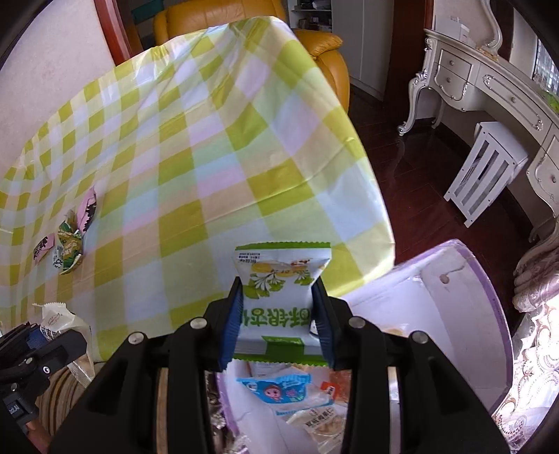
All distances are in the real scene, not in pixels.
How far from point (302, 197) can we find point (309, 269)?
0.12 metres

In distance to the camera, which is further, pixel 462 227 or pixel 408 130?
pixel 408 130

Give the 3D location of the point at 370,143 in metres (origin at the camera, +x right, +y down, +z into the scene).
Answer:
(0.572, -0.540, 1.184)

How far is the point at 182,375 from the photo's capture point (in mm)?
50

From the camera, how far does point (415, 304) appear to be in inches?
10.64

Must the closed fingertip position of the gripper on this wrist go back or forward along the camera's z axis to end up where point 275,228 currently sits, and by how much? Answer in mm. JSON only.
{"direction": "forward", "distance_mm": 72}

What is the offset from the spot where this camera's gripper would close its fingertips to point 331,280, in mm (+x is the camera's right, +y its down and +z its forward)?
(43, 6, 43)

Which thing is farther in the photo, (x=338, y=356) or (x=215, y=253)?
(x=215, y=253)

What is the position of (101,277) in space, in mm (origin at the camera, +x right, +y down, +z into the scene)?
(-214, 57, 191)

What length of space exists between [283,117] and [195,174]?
0.13m

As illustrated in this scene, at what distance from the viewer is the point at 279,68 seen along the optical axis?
0.687ft

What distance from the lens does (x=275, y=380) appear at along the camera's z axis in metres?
0.18

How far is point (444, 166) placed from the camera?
1.04 metres

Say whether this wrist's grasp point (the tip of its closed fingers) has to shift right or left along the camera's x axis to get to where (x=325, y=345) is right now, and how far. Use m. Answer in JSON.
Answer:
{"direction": "right", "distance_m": 0.018}

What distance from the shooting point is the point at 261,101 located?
0.804 feet

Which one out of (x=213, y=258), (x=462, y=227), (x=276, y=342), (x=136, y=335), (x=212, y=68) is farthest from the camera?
(x=462, y=227)

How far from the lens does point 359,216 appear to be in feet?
0.63

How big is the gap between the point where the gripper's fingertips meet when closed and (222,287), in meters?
0.07

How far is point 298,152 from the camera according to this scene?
0.23 meters

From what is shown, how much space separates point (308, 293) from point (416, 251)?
924 mm

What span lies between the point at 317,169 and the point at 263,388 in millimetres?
234

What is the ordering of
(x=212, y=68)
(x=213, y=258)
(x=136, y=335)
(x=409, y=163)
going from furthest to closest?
1. (x=409, y=163)
2. (x=212, y=68)
3. (x=213, y=258)
4. (x=136, y=335)

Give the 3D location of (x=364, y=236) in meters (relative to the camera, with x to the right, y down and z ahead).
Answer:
(0.078, 0.006, 0.185)

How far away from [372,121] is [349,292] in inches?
60.96

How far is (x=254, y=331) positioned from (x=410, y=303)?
11.06 inches

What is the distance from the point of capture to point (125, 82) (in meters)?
0.36

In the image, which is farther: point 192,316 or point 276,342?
point 192,316
